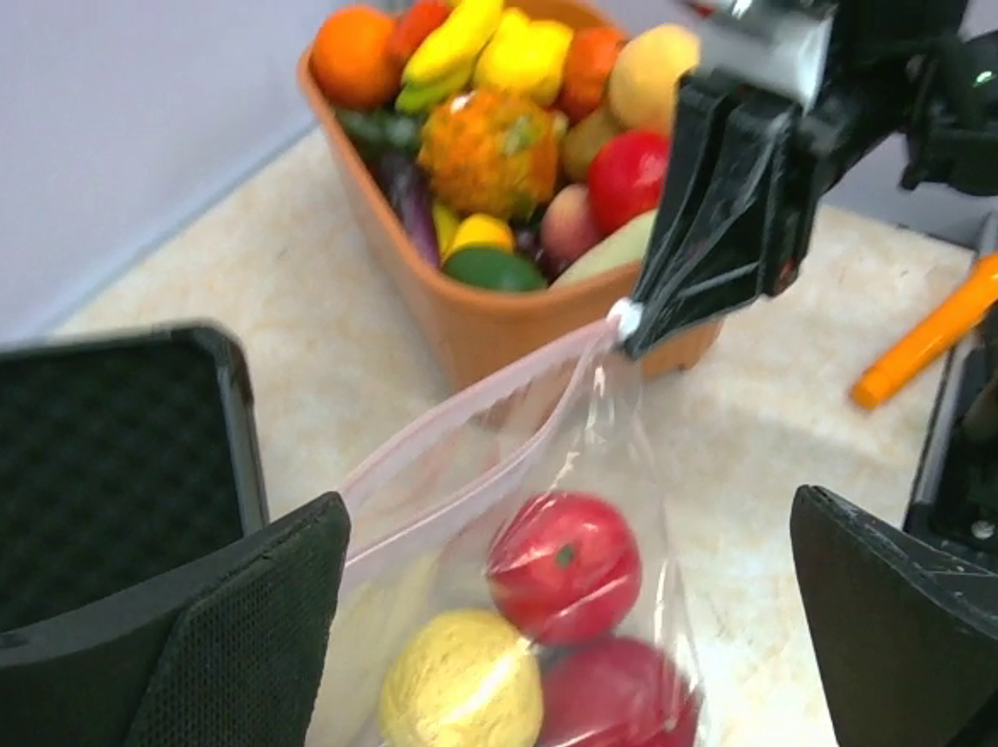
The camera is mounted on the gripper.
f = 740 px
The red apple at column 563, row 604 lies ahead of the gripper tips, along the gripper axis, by 6.8 cm.
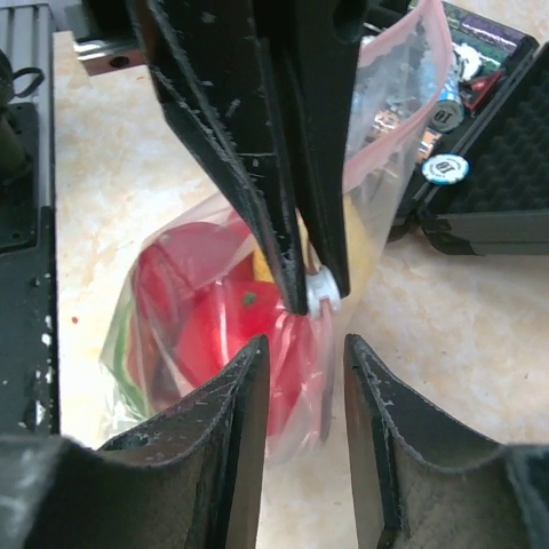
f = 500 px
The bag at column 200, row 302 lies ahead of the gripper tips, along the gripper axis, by 6.0 cm.
